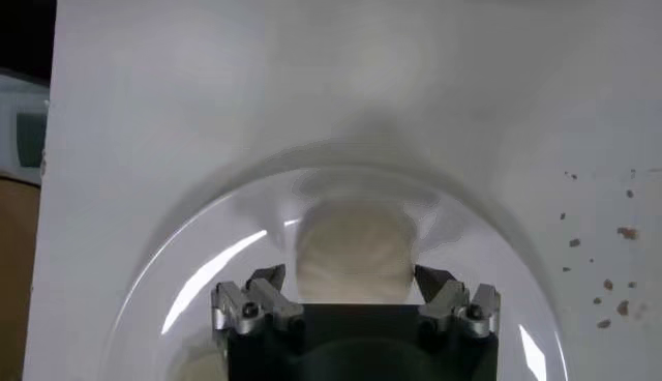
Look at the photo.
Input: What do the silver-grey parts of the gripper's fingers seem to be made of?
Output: Metal
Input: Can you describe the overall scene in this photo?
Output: A robot gripper reaches in from the bottom of the view over a shiny, round, clear or white dish on a pale tabletop. A smooth, round, cream-coloured item sits between its two fingers, with part of another pale shape at lower left. The tabletop has some chipped brownish spots on the right, and a few darker things show past its left edge.
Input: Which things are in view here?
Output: A black and silver gripper, a shiny round dish, a round cream-coloured item, part of another pale shape, and a white tabletop with brownish spots are in view.
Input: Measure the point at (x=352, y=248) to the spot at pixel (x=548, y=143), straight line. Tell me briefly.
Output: Roughly 171 millimetres.
